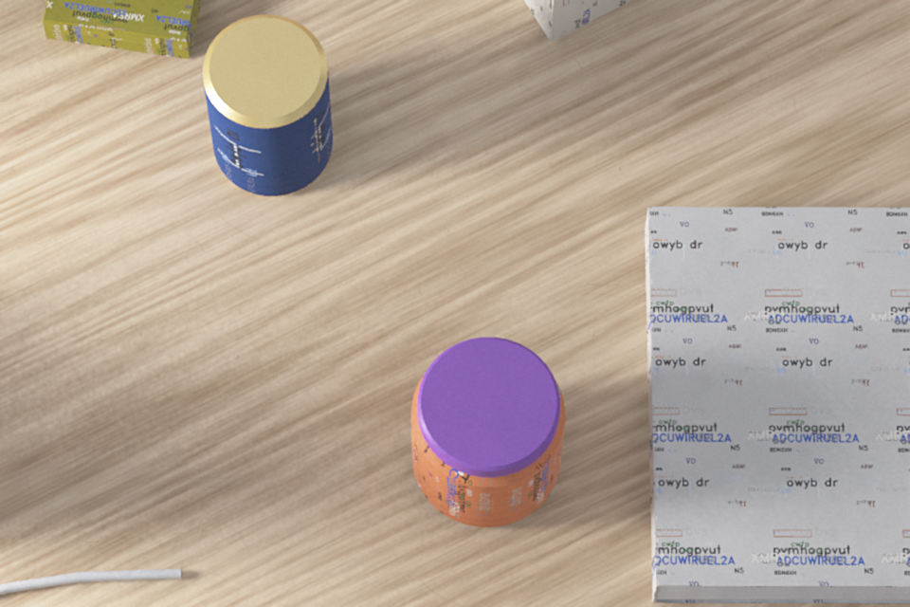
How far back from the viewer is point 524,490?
195.5cm

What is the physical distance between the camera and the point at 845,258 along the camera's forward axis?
2035 mm

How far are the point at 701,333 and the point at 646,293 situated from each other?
0.183ft

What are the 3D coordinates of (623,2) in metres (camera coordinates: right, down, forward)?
(0.106, -0.189, 2.131)

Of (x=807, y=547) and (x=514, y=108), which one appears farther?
(x=514, y=108)

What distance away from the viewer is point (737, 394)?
2.002 m

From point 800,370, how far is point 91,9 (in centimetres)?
49.4

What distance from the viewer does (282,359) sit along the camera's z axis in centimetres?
204.6

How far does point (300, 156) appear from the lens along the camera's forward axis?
203.8cm

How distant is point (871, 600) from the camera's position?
199.1 cm

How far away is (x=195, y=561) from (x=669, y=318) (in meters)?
0.317

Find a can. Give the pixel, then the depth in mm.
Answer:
[268,104], 1987 mm

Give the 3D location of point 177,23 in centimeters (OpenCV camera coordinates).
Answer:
(-17.2, -17.4, 209.9)

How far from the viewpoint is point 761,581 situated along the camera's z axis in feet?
6.429

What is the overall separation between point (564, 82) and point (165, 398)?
0.322 m

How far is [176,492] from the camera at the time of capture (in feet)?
6.609
